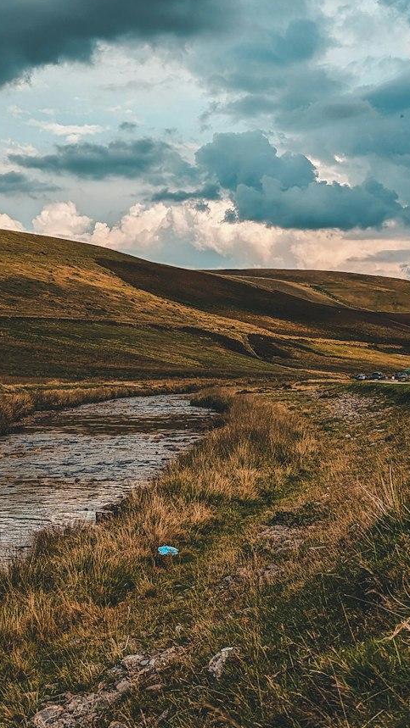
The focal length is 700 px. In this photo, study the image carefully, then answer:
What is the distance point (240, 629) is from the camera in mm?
6584

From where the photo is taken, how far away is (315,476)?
58.5ft

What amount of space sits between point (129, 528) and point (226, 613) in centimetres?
539

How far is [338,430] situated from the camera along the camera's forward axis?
25.8 meters

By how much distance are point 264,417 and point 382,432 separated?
19.3 ft

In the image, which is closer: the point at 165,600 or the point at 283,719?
the point at 283,719

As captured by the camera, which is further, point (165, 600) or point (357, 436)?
point (357, 436)

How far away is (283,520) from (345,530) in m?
4.21

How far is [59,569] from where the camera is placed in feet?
35.1

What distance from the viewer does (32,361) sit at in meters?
62.0

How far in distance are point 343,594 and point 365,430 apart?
18.9m

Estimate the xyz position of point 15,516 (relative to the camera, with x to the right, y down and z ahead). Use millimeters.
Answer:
(-4367, 3556, 16258)

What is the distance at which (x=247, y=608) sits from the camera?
7.49 meters

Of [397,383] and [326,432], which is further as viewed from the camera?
[397,383]

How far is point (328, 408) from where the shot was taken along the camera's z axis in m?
32.4

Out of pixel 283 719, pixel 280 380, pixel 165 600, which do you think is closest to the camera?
pixel 283 719

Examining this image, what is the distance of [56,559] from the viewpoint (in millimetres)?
11127

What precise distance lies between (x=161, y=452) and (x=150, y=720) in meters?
19.8

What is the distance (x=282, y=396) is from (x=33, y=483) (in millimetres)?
23352

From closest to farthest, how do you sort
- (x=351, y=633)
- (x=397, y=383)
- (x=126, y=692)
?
(x=351, y=633) < (x=126, y=692) < (x=397, y=383)

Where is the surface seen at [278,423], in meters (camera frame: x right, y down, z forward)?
(2.71, 2.26, 26.15)

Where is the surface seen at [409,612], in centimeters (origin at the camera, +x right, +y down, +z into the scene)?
(146, 179, 507)

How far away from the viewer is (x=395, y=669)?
162 inches
